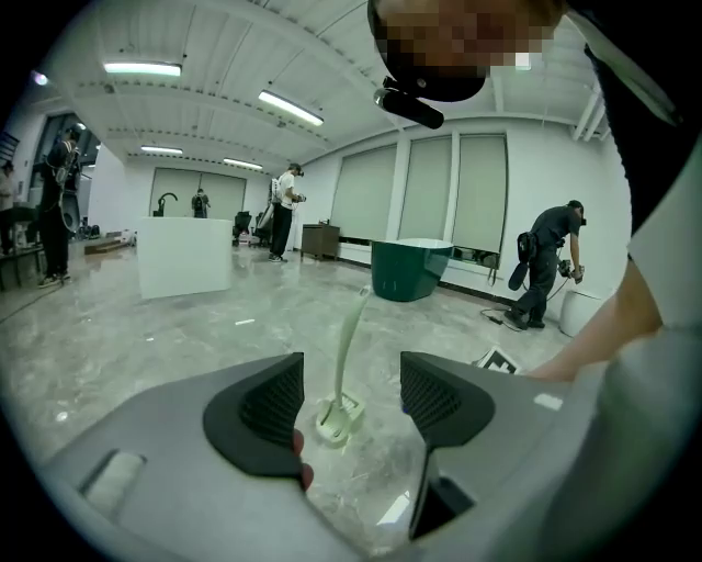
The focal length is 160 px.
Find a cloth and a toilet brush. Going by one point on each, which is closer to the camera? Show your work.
Cloth: pixel (281, 213), depth ≈ 248.5 cm
Toilet brush: pixel (340, 411), depth ≈ 33.1 cm
Compare the depths: 33.1 < 248.5
Closer: toilet brush
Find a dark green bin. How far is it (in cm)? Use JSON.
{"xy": [408, 270], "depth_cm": 133.2}
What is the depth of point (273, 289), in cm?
135.9
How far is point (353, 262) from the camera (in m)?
3.415
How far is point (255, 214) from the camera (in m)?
5.503
